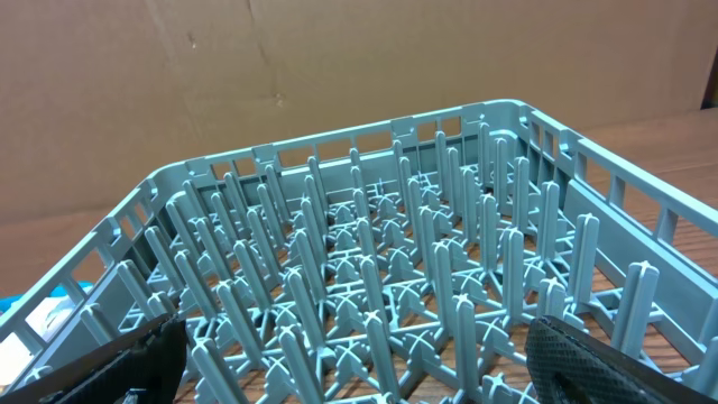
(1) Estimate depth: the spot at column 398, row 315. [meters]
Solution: 0.306 meters, roughly.
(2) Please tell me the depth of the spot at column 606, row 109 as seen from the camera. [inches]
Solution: Looks like 22.5 inches.
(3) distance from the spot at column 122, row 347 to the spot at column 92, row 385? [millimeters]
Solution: Roughly 10 millimeters.
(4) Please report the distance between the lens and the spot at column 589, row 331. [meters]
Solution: The spot at column 589, row 331 sits about 0.273 meters away.
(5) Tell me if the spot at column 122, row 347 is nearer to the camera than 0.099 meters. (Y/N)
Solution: Y
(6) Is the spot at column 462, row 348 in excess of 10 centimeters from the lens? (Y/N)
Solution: Y
